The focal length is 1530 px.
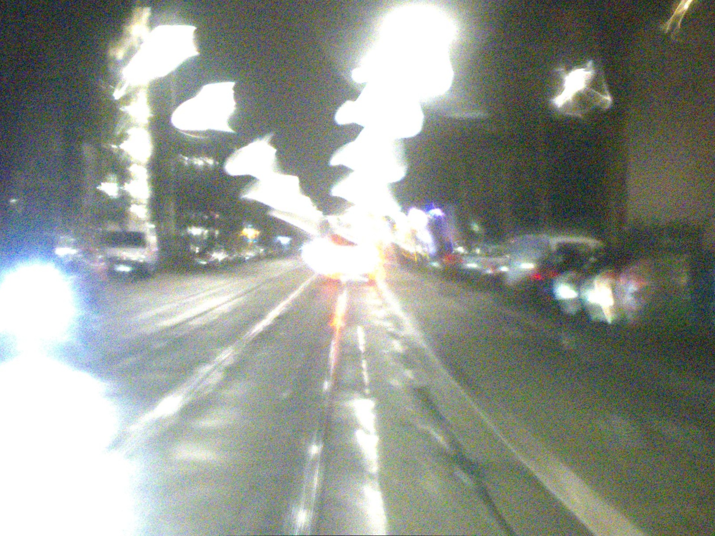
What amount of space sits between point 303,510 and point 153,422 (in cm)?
416

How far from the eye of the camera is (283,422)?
41.2 feet

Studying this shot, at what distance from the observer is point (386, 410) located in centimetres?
1371

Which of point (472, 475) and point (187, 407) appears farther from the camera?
point (187, 407)

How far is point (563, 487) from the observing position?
9625 millimetres

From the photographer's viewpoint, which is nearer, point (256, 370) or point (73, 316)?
point (256, 370)

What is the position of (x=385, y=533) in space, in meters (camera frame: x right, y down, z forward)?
(0.15, 1.37, 7.94)

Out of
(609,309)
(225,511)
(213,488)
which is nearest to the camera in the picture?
(225,511)

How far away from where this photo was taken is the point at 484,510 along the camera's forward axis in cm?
871

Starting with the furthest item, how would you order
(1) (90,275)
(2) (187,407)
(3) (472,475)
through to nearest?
1. (1) (90,275)
2. (2) (187,407)
3. (3) (472,475)

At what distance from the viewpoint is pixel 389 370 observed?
18.0 metres

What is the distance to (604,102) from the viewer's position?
3862 centimetres

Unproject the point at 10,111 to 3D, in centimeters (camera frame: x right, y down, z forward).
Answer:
(-936, -418, 4115)

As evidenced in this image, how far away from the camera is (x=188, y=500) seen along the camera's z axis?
8.94 metres

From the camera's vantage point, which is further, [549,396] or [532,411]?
[549,396]

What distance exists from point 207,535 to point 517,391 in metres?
8.21

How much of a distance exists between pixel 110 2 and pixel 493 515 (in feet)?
105

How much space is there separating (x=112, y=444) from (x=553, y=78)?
28.6 m

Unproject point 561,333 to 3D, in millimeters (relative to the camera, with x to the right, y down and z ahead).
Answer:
(3612, 1157, 27221)

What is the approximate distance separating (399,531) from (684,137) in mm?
66480

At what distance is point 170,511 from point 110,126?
52624 mm

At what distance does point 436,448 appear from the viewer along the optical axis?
37.1ft

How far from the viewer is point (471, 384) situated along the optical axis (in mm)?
16163
